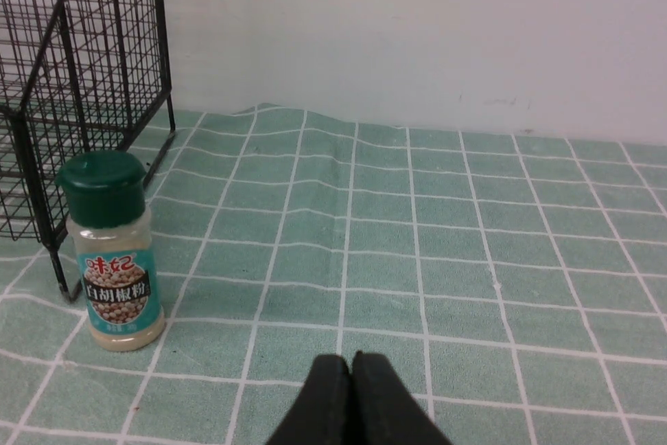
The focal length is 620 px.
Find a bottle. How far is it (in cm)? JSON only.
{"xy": [101, 175], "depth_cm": 28.5}
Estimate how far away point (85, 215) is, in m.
0.29
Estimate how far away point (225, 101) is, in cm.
58.6
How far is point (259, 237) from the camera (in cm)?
43.0
